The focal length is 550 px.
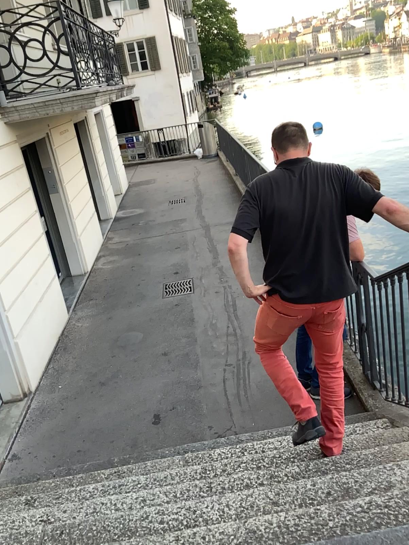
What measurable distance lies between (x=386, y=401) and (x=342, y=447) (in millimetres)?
908

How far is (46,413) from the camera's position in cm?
483

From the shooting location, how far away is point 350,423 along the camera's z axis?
3348 millimetres

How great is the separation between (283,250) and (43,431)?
298 cm

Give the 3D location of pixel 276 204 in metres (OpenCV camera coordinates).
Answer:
(0.32, -0.30, 2.43)

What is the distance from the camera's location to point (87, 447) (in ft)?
13.7

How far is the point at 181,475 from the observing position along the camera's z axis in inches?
116

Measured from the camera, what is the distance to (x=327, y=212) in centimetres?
242

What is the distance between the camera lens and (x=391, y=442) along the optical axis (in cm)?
281

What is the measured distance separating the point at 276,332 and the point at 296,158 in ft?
2.84

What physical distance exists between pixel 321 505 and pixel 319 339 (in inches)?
34.9

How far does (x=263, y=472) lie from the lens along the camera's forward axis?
2659mm

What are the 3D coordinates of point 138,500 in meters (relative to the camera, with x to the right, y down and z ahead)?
(-0.31, 1.07, 2.59)

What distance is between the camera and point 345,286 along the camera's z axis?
2.57 m

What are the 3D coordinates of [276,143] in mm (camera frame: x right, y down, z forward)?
(338, -609, 2557)

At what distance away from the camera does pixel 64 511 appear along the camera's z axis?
260cm

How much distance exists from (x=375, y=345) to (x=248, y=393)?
4.19ft
